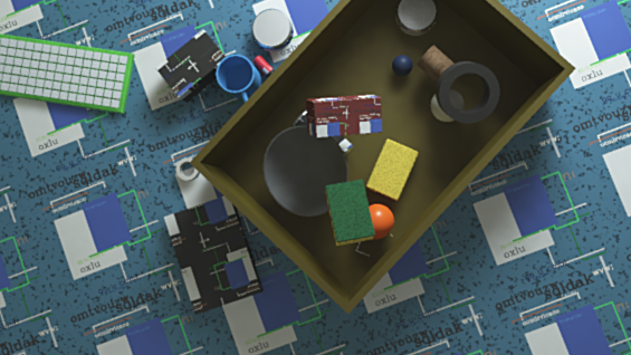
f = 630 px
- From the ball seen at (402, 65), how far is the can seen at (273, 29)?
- ~0.28 metres
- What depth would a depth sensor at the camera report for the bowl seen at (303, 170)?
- ~1.27 metres
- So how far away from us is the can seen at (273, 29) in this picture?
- ~1.30 metres
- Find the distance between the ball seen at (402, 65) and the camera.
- ~1.26 metres
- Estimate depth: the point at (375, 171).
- ~1.27 metres
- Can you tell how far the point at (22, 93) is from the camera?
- ~1.36 metres
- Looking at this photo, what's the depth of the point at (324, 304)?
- ~1.30 metres
